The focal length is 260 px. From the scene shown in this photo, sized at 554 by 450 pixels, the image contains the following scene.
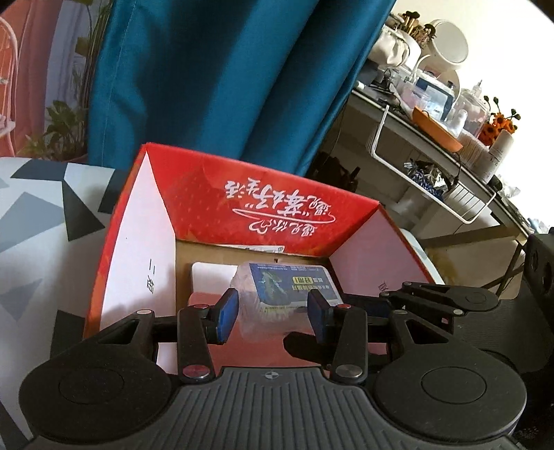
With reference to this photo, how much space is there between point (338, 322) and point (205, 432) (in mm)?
78

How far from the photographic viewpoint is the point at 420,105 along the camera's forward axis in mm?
578

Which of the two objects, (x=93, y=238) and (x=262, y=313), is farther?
(x=93, y=238)

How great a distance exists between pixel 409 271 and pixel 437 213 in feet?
3.291

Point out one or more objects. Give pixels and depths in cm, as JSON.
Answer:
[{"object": "teal curtain", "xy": [214, 87], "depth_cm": 29.0}, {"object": "blue label", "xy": [291, 286], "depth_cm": 16.5}, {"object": "open red carton", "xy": [243, 194], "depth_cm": 27.7}, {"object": "cluttered desk", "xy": [432, 131], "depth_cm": 44.4}]

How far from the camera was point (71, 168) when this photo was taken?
1.061 feet

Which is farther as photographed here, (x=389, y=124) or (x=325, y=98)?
(x=389, y=124)

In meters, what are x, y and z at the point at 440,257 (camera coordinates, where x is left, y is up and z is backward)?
(-0.827, -0.115, -1.069)

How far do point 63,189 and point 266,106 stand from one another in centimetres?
33.7

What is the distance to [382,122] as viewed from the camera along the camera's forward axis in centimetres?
45.8

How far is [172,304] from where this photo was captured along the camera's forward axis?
0.217 meters

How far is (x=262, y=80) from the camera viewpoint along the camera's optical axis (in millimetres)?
304

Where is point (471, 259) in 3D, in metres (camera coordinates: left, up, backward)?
(-1.077, -0.136, -1.087)

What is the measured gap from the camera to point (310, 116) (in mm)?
388

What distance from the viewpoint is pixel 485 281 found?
3.607 feet

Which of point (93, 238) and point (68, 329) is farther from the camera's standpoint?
point (93, 238)

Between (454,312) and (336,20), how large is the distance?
38.3cm

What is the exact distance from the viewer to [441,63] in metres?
0.638
